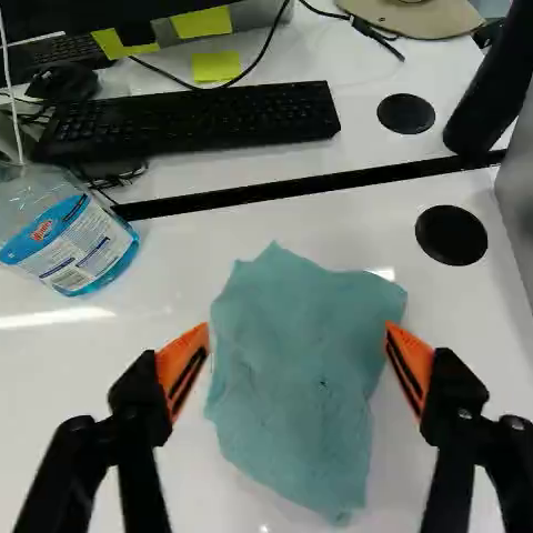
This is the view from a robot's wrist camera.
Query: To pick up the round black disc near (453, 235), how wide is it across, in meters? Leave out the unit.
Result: 0.091
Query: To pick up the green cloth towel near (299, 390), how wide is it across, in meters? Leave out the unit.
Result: 0.161
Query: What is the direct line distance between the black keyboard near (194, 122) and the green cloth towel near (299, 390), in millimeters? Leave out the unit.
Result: 391
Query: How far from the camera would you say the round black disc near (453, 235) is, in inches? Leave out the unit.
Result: 13.4
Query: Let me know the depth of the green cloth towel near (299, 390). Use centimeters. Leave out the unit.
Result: 23.4
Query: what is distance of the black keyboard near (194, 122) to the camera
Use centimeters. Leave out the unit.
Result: 38.7
